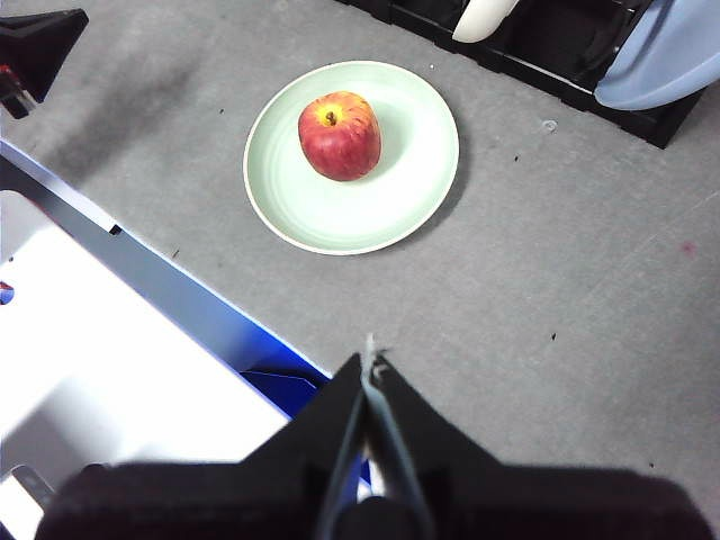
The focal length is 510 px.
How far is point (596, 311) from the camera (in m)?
0.41
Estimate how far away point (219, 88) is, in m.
0.54
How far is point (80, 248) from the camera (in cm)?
49.3
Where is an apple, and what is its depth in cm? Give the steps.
Position in the image: (340, 136)
Opposite edges: (326, 94), (354, 179)
Size in pixels = sqrt((354 - 326)^2 + (179 - 94)^2) = 89 px
Actual size ≈ 7.6 cm
Depth = focal length * actual size / size in pixels = 510 * 7.6 / 89 = 43.6 cm
